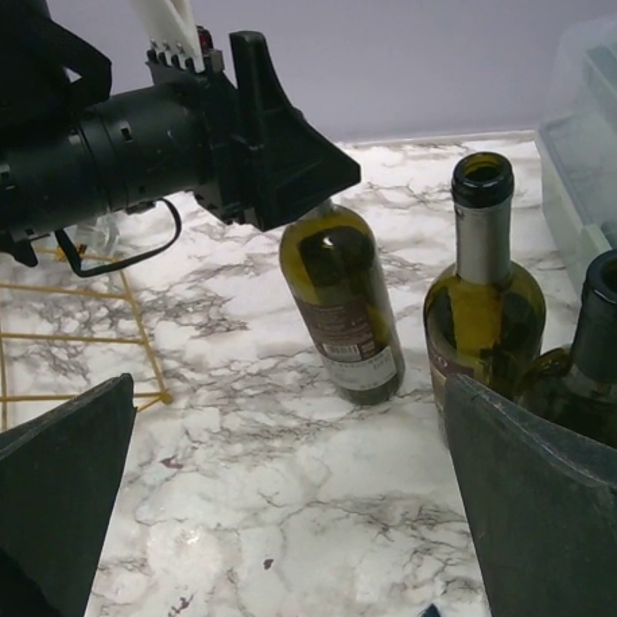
Robot, is the wine bottle near (x=328, y=253) under 10 centimeters from your finger tips? True or false?
Answer: false
What distance is the gold-capped bottle near (x=484, y=309) from the robot's fingertips, in cm?
Answer: 18.6 centimeters
